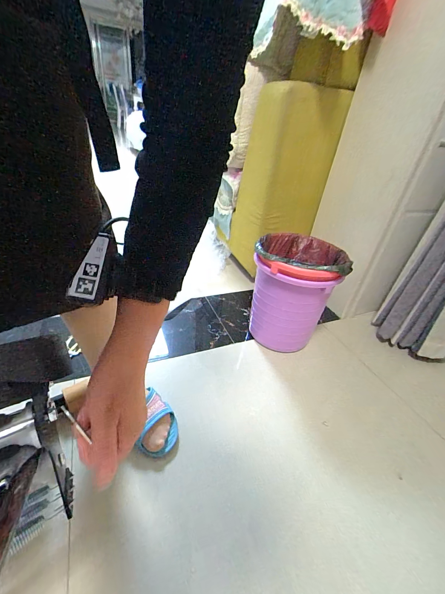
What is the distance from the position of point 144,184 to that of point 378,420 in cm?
86.4

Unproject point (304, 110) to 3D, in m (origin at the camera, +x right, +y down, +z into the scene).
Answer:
(0.240, -0.547, 0.782)

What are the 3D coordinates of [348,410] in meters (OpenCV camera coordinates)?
(0.406, 0.366, 0.859)

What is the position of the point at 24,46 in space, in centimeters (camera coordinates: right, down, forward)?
(-21.3, -26.8, 28.6)

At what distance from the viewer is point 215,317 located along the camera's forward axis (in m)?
0.920

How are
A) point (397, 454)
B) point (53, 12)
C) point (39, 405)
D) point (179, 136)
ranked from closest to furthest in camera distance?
point (39, 405), point (179, 136), point (53, 12), point (397, 454)

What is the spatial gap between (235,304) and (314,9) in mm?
837

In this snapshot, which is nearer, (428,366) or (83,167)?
(83,167)

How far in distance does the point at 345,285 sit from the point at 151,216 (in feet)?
2.843

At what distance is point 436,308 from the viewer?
68.9cm

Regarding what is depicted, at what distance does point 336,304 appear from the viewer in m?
1.005

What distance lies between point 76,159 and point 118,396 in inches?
12.24

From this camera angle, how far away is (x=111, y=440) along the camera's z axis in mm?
239

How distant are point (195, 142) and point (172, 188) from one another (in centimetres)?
4.8

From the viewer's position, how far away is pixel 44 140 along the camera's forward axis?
0.329 metres

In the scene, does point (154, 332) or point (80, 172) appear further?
point (80, 172)

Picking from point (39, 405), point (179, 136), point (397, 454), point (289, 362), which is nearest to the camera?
point (39, 405)

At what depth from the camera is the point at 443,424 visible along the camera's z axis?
64.3 centimetres

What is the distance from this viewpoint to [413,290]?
2.623 feet

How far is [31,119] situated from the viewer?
1.037ft

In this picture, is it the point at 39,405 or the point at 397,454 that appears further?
the point at 397,454

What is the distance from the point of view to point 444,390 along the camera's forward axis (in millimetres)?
721

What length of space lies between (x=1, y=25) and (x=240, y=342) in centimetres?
77.0
